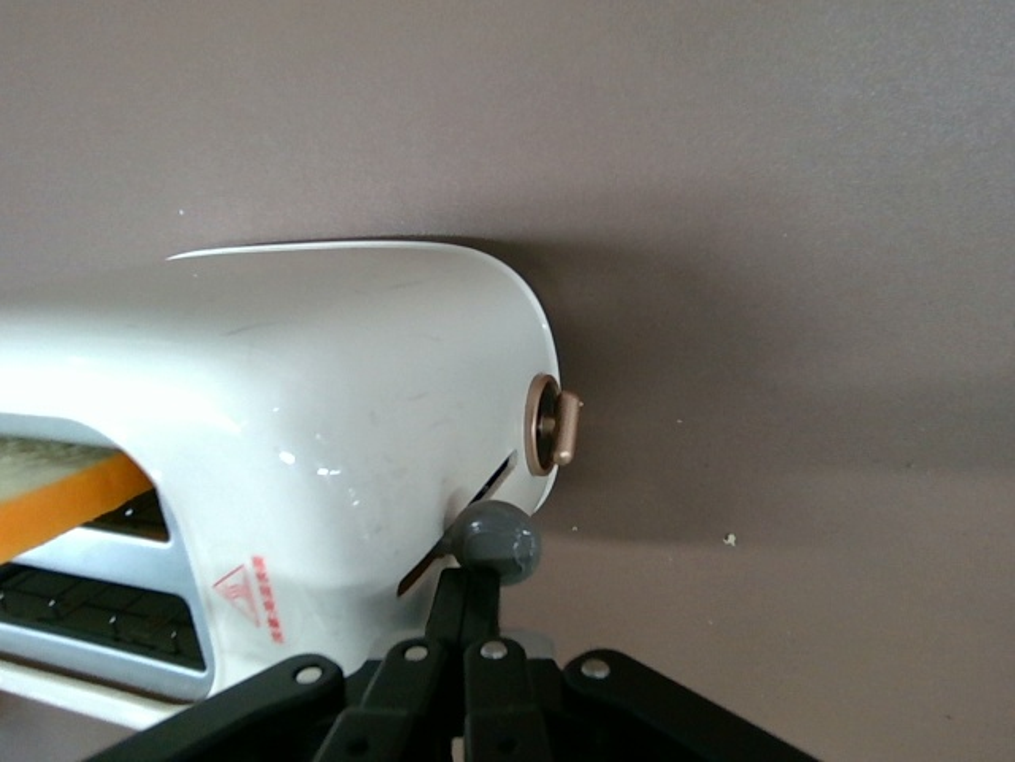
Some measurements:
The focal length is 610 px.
Suppose we store range-from-camera for the round grey toaster button near (495, 545) and the tan dial. Which gets the maximum of the two ranges, the round grey toaster button near (495, 545) or the tan dial?
[a] the round grey toaster button
[b] the tan dial
Answer: [b] the tan dial
Would a stick that only spans the distance from the camera to the tan dial be long enough to touch the round grey toaster button near (495, 545) from the camera?
[a] no
[b] yes
Answer: [b] yes
